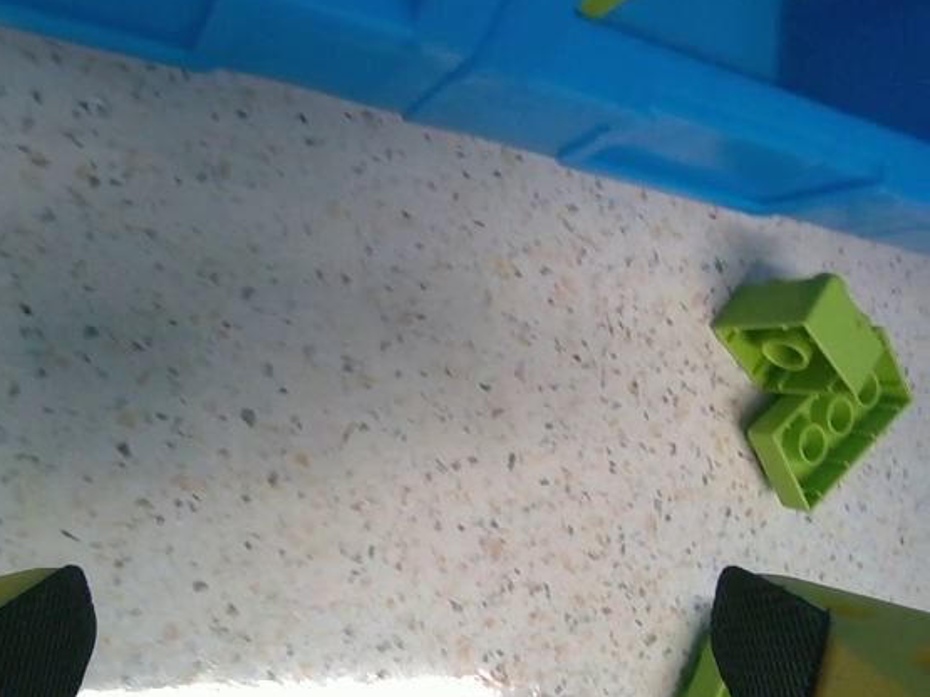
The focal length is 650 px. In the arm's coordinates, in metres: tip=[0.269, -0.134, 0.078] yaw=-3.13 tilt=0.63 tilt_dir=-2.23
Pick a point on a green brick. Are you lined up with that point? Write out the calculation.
Green brick: pixel (798, 334)
Spot straight below the gripper: (284, 512)
Gap right in the image ≈ 0.147 m
Gap up in the image ≈ 0.045 m
Image right, in the arm's axes = (cos(yaw), sin(yaw)) = (cos(-3.13), sin(-3.13)) = (-1.000, -0.012)
Image up, in the arm's axes = (-sin(yaw), cos(yaw)) = (0.012, -1.000)
Move = gap right * image right + gap up * image up = 0.147 * (-1.000, -0.012) + 0.045 * (0.012, -1.000) = (-0.146, -0.047) m
Target = tip + move = (0.269, -0.134) + (-0.146, -0.047) = (0.123, -0.181) m
Distance to move = sqrt((-0.146)^2 + (-0.047)^2) = 0.153 m
Lined up (within 0.02 m)? 0.153 >= 0.02, so no
